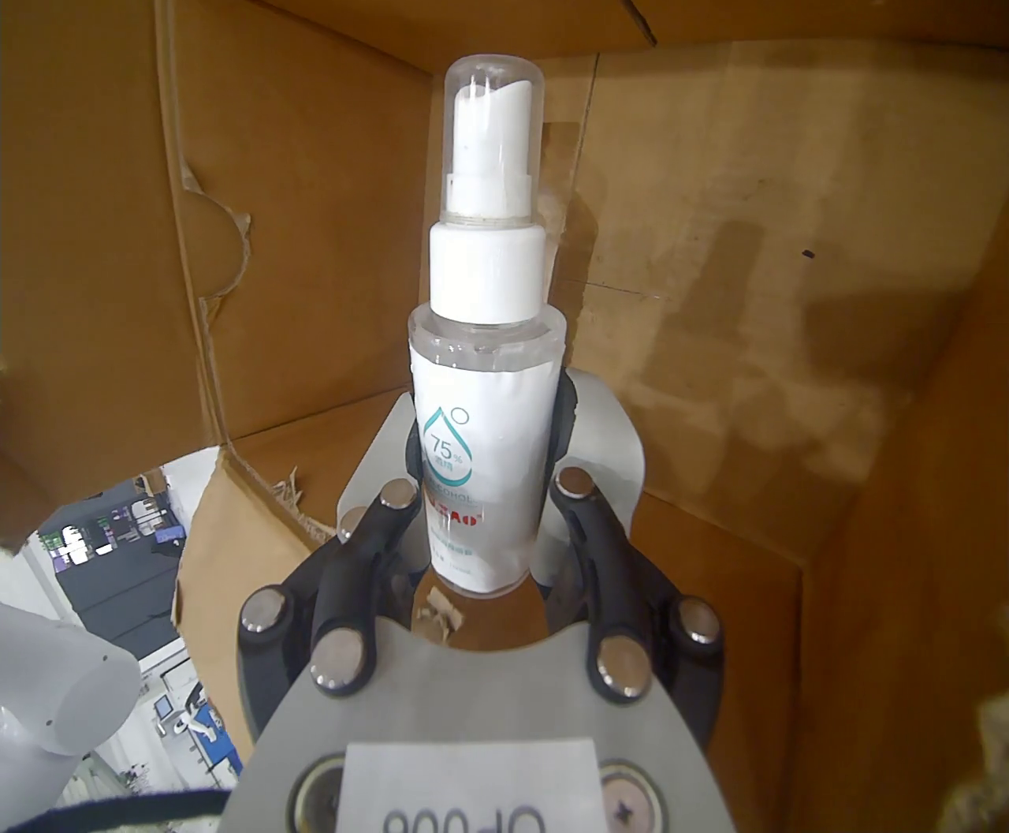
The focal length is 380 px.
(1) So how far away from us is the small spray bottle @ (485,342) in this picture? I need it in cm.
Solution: 8.8 cm
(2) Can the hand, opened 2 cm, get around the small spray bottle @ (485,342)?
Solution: nope
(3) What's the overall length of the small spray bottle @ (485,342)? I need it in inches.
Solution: 5.6 in
